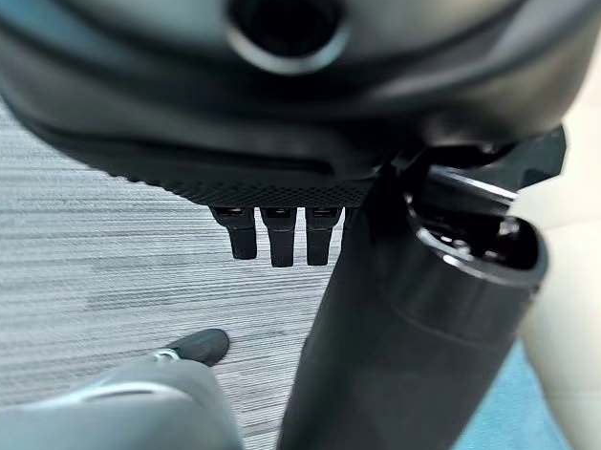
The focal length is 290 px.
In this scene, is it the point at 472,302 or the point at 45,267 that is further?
the point at 45,267

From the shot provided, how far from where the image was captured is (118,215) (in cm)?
57.9

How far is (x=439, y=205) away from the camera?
6.6 centimetres

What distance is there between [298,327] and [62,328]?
0.419m

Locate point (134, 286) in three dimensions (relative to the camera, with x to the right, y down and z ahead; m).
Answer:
(-0.310, 0.115, 0.551)

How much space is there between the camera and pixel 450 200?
6.4cm

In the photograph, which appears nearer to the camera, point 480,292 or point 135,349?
point 480,292

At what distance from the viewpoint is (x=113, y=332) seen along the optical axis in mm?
524

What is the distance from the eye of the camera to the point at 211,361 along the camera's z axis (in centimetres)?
52.0

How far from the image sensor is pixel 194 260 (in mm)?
584

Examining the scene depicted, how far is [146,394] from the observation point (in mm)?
207

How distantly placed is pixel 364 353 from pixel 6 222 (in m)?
0.720

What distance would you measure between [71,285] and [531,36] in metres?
0.676

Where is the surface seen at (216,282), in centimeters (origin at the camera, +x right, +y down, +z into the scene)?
(-16.8, 11.5, 58.2)

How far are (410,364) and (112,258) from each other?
0.619 metres

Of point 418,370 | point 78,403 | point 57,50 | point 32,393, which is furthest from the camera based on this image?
point 32,393

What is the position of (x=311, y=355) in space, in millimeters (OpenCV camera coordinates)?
(4, 43, 94)

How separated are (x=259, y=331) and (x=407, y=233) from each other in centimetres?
56.2

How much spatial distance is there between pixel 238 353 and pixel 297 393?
0.507 metres

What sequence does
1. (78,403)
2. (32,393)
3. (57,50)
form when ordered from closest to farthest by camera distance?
(57,50) < (78,403) < (32,393)

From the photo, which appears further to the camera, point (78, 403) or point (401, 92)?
point (78, 403)

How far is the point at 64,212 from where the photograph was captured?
563mm

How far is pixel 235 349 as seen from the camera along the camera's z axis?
1.833 feet
